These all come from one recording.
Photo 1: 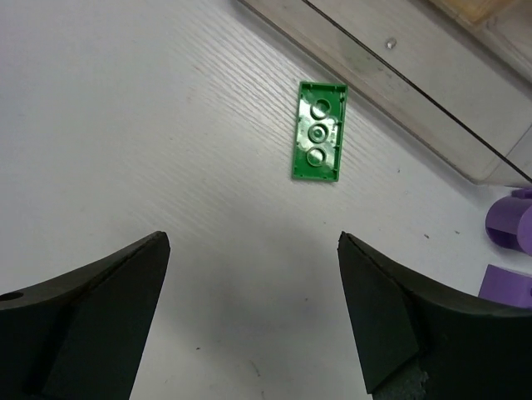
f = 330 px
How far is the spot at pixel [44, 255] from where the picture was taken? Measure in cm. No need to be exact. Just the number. 24
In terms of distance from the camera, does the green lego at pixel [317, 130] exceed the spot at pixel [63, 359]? Yes.
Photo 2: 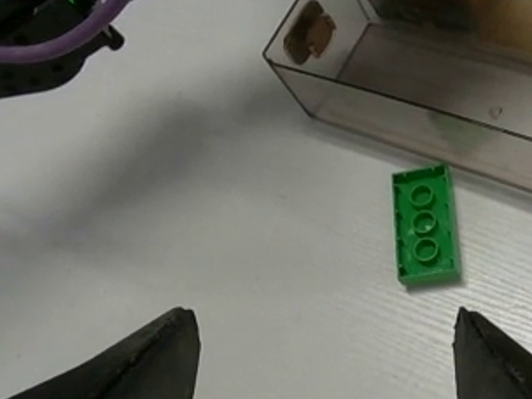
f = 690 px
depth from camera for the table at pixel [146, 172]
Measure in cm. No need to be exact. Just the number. 48
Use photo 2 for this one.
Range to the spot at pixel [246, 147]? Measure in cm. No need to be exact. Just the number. 45
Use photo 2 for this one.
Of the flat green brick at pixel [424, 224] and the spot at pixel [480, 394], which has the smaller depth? spot at pixel [480, 394]
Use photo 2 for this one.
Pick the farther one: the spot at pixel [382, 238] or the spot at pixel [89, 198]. spot at pixel [89, 198]
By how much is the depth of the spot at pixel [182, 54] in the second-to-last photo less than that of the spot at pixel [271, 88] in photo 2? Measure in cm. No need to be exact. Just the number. 24
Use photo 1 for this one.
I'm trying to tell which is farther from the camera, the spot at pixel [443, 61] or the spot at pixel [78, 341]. spot at pixel [443, 61]
